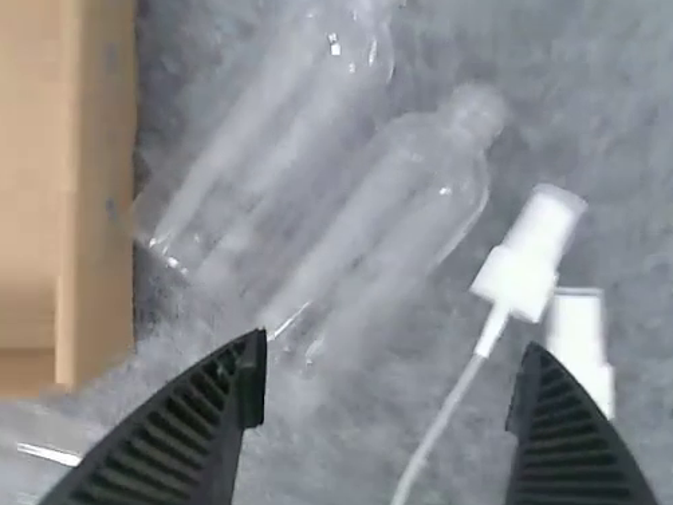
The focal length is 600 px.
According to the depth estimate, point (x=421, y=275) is 21.6 cm from the camera.
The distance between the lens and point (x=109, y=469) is 9.0 cm.
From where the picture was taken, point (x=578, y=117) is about 22.2 cm away.
